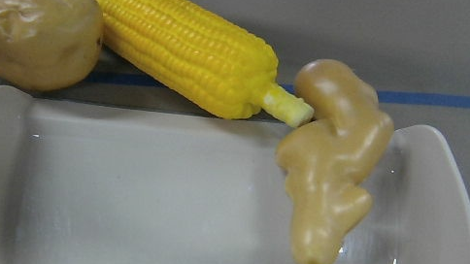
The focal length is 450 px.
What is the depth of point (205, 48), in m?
0.241
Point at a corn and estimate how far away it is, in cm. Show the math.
Pixel: (206, 58)
Opposite edges: (158, 79), (198, 6)
Apparent size = √((198 − 158)² + (79 − 6)²) = 83 px
Physical size ≈ 4.8 cm
Depth = focal length × physical size / apparent size = 450 × 4.8 / 83 = 26.0 cm
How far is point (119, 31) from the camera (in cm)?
26.3
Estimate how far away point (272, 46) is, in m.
0.308
